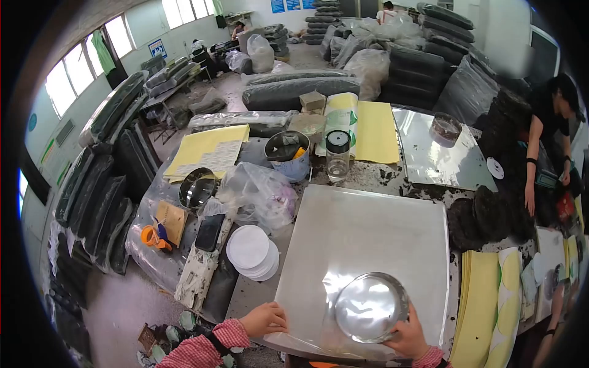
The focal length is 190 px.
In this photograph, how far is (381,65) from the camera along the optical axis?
158.4cm

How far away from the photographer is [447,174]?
0.631 metres

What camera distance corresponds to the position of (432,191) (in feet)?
2.003

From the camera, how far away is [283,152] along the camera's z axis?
68.7cm

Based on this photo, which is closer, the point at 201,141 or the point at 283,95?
the point at 201,141

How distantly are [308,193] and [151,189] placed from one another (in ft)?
2.645

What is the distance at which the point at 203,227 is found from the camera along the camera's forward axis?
530 millimetres

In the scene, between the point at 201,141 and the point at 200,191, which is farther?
the point at 201,141

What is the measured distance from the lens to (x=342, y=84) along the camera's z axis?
0.954 m

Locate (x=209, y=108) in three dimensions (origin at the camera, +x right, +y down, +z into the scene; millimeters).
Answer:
(-1463, -1239, 2331)

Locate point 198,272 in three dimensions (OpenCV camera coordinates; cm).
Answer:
(-33.3, 24.5, 46.6)

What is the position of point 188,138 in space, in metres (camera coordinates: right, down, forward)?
(-0.646, -0.288, 0.836)

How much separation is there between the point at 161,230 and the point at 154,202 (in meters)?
0.214

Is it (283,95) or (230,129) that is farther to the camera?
(283,95)

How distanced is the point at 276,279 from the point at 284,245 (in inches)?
4.41

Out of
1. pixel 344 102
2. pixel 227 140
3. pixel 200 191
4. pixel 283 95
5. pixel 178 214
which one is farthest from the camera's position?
pixel 283 95

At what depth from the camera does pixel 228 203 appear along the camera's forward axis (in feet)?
1.883

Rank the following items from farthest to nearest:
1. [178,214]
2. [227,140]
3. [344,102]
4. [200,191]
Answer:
[344,102]
[227,140]
[200,191]
[178,214]

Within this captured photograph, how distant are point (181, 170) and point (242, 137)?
334 millimetres

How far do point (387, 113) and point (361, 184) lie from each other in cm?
47.9

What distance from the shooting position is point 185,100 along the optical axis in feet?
8.005

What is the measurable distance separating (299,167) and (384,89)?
6.099 feet

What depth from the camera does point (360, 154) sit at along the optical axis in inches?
28.89
